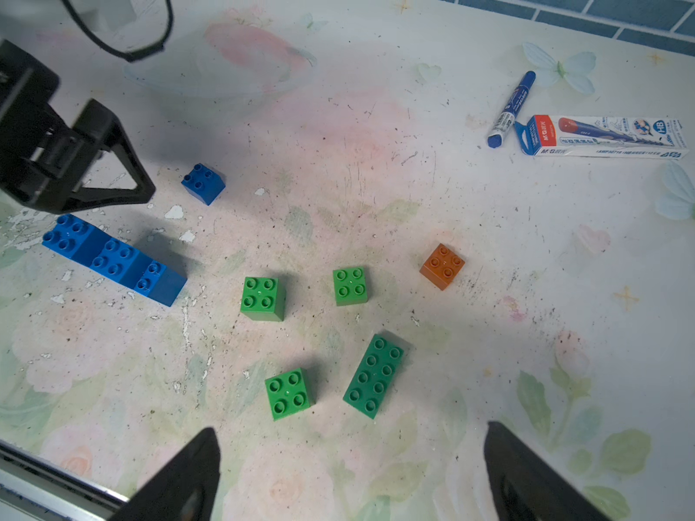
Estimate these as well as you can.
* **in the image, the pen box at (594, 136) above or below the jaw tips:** above
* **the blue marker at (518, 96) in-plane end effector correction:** right by 22 centimetres and up by 10 centimetres
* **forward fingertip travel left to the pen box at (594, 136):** 32 centimetres
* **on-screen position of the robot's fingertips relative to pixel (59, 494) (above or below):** above
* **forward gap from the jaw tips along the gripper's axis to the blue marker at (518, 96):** 36 centimetres
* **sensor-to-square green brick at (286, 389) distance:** 25 centimetres
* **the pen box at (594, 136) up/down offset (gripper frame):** up by 6 centimetres
